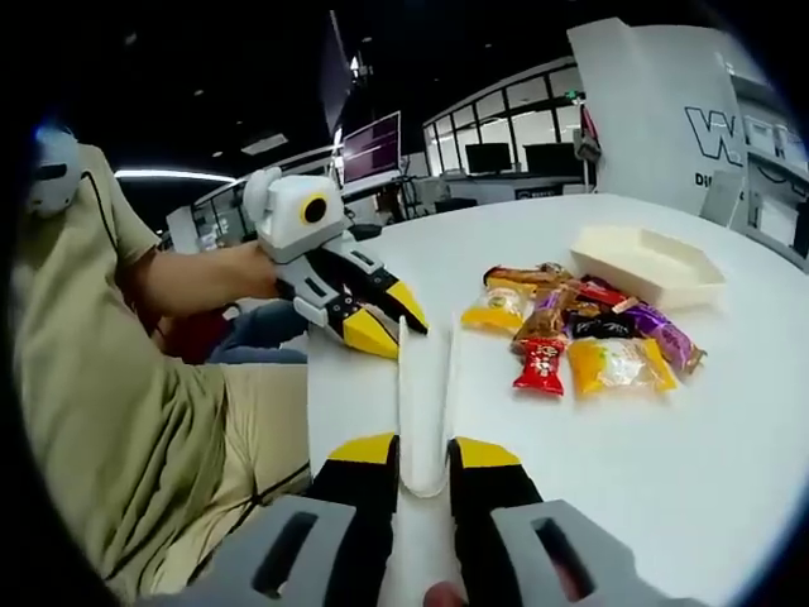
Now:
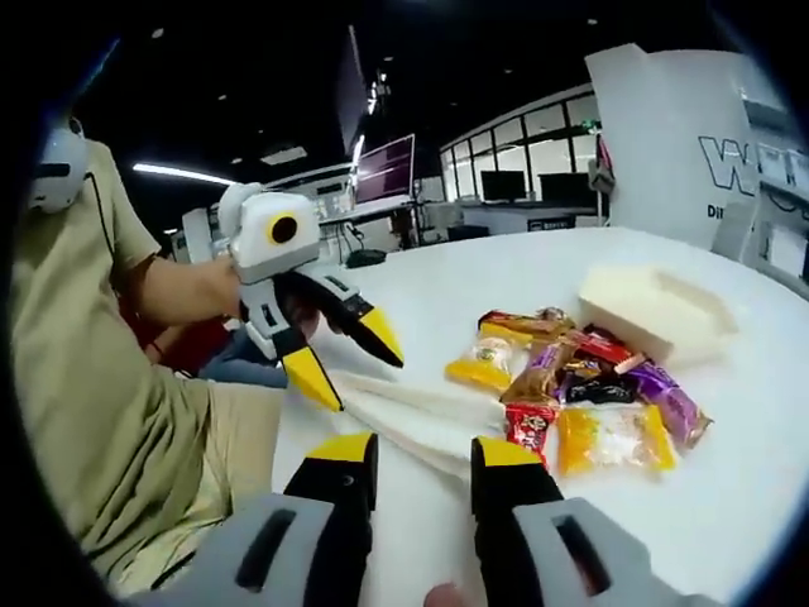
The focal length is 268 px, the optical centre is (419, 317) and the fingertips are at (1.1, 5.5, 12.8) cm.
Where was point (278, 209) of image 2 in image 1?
[309, 191]
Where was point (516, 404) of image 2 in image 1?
[529, 338]
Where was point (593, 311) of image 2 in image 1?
[587, 263]
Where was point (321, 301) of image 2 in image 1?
[348, 275]
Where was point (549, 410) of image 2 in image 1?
[559, 342]
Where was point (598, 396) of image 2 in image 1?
[601, 332]
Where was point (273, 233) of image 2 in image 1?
[306, 213]
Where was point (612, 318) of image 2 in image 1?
[605, 267]
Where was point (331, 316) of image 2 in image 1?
[356, 289]
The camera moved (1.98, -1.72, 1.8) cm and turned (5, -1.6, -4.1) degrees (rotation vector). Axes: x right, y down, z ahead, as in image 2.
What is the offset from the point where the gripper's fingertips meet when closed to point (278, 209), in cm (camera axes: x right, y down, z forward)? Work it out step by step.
In image 1: (309, 191)
Lens distortion: too large to triangulate
Estimated depth ≈ 16.9 cm
Right of the camera ≈ -10.6 cm
Down from the camera ≈ -8.1 cm
Offset = (right, down, depth) - fingertips = (-10.6, -8.1, 16.9) - (1.1, 5.5, 12.8) = (-11.7, -13.6, 4.1) cm
Between the fingers? no
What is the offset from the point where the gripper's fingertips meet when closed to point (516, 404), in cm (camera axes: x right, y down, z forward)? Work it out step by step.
In image 1: (529, 338)
Lens distortion: too large to triangulate
Estimated depth ≈ 15.1 cm
Right of the camera ≈ 5.9 cm
Down from the camera ≈ 5.3 cm
Offset = (right, down, depth) - fingertips = (5.9, 5.3, 15.1) - (1.1, 5.5, 12.8) = (4.8, -0.2, 2.3) cm
Between the fingers? no
